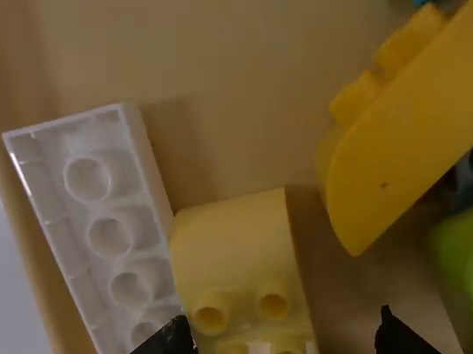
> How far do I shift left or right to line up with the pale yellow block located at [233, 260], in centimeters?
Estimate: 1.2 cm to the left.
